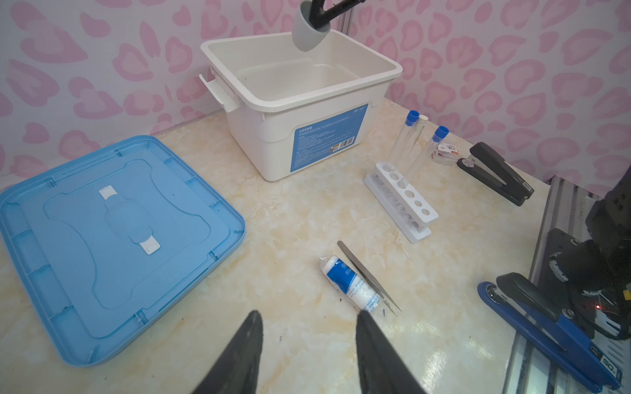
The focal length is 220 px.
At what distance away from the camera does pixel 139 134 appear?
498 millimetres

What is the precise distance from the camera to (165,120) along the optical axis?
0.523m

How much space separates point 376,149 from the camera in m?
0.549

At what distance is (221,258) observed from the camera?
32.0cm

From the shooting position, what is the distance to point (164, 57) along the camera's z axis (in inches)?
17.99

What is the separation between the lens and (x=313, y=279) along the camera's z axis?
1.100 feet

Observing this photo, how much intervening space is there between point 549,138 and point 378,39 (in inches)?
21.06

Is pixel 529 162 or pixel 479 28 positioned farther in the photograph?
pixel 529 162

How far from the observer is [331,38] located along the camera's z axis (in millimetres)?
534

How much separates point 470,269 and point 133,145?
0.674 metres

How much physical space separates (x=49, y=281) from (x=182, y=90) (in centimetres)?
40.7

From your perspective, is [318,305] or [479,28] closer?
[318,305]

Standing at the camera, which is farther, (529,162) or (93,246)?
(529,162)

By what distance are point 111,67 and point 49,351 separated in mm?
423

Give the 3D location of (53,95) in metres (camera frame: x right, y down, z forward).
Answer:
(-0.428, -0.160, 0.372)

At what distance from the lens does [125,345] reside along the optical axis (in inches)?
9.98

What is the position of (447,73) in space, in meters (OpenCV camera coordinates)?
(0.406, -0.332, 0.637)

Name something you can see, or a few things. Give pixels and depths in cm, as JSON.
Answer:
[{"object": "bottle", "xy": [350, 285], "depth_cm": 30.6}, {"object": "white bin", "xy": [269, 142], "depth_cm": 36.3}]
